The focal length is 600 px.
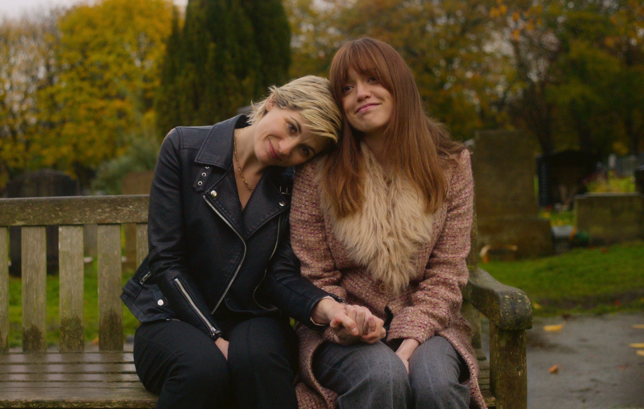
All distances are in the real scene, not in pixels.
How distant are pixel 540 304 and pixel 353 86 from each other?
4214 millimetres

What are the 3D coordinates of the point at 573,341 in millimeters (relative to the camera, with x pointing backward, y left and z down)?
(-4727, -1983, 1078)

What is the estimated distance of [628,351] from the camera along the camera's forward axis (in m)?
4.38

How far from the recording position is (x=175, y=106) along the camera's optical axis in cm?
1094

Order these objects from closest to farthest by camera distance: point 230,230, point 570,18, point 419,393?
1. point 419,393
2. point 230,230
3. point 570,18

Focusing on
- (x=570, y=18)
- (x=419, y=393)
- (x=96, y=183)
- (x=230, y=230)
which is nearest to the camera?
(x=419, y=393)

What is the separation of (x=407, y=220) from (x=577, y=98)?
25339mm

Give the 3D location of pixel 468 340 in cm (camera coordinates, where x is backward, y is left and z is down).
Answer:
(-260, -63, 59)

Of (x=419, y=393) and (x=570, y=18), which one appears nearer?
(x=419, y=393)

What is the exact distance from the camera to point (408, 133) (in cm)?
256

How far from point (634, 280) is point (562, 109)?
23.3 m

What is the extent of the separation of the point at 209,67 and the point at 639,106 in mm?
22726

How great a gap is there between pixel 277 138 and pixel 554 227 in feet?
25.4

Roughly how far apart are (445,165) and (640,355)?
272 centimetres

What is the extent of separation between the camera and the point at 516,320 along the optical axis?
7.27ft

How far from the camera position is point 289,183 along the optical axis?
2756 millimetres

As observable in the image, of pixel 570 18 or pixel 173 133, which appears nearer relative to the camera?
pixel 173 133

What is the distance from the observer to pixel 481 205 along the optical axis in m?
8.39

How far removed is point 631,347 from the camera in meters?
4.48

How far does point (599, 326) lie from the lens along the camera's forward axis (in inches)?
201

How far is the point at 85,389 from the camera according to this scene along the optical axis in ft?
8.00

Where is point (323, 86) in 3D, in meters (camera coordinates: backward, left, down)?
(-2.58, -0.01, -0.51)
